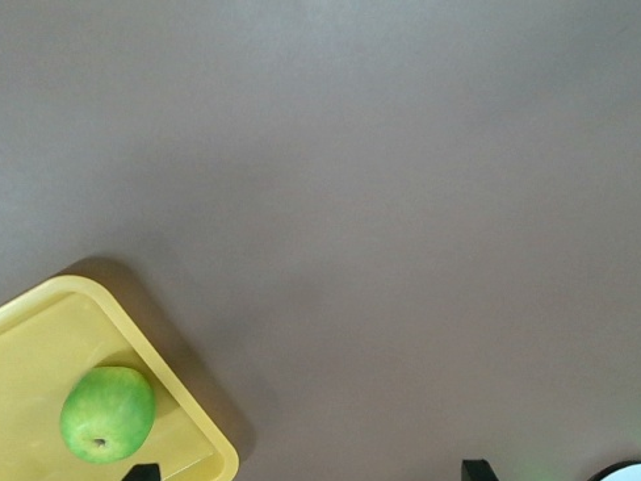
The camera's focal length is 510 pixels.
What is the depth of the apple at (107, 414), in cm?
43.6
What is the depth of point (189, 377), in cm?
50.0
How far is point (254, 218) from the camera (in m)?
0.453
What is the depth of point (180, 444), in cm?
52.2
